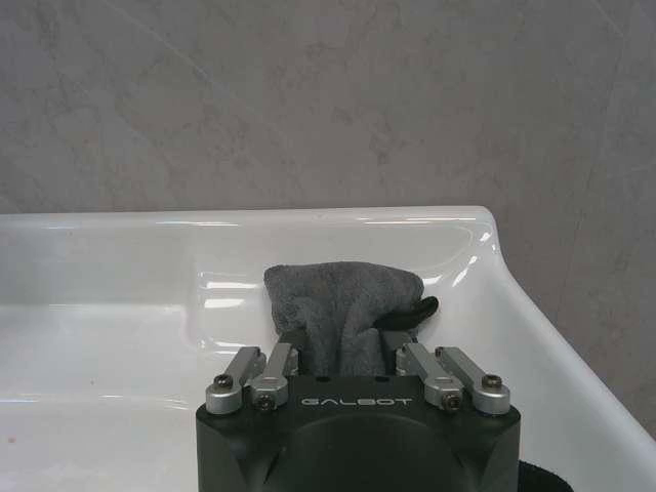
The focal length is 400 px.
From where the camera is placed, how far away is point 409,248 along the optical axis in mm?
283

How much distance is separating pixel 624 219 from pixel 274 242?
27.4 centimetres

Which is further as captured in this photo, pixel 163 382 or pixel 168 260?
pixel 168 260

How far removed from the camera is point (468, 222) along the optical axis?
28.4cm

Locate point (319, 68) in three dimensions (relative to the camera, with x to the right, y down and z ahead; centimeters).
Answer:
(-0.3, -12.0, 26.4)

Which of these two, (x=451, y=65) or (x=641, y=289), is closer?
(x=451, y=65)

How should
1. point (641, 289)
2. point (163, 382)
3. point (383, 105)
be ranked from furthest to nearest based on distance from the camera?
point (641, 289) > point (383, 105) > point (163, 382)

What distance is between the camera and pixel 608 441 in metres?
0.147

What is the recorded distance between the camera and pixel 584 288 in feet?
1.104

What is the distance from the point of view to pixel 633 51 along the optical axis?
0.855 feet

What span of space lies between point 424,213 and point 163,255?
193 mm

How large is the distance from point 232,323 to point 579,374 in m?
0.203

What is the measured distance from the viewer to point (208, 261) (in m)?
0.290

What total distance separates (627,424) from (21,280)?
0.377 metres

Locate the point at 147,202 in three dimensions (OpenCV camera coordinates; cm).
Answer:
(-13.3, -3.6, 30.2)

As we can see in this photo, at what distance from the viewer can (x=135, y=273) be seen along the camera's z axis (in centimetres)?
29.7

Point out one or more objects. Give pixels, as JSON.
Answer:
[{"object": "towel", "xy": [343, 313]}]

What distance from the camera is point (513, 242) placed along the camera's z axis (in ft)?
1.044
